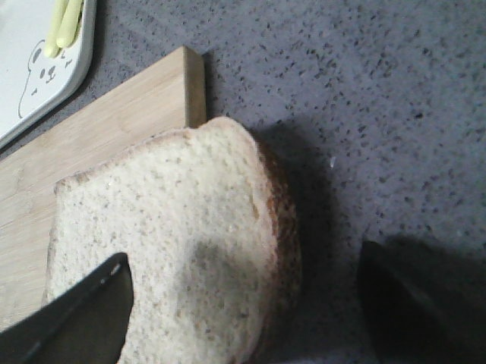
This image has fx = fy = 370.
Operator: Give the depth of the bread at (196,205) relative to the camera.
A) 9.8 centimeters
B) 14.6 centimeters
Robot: B
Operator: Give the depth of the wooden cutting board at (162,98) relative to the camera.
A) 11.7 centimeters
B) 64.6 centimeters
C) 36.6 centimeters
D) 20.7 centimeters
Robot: D
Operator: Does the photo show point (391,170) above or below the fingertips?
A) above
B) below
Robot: A
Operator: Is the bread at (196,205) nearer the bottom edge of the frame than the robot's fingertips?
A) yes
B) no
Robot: B
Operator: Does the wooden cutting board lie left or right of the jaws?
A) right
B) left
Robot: B
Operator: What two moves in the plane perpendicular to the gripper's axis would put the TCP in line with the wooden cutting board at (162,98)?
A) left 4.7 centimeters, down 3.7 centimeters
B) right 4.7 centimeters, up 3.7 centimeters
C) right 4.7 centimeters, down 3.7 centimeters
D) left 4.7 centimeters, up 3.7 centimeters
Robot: D
